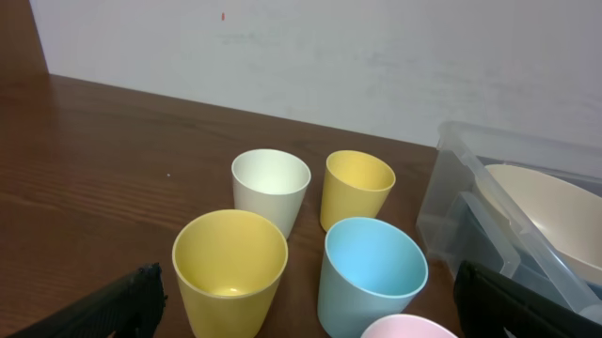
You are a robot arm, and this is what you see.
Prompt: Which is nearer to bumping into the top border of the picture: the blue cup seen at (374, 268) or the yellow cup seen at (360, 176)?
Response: the yellow cup

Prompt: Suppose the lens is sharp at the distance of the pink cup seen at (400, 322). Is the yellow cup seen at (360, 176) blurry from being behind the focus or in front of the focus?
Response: behind the focus

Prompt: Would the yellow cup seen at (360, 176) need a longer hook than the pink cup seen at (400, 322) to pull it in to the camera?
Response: yes

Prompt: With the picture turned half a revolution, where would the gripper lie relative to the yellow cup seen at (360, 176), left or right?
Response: right

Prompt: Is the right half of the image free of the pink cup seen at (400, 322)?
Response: no

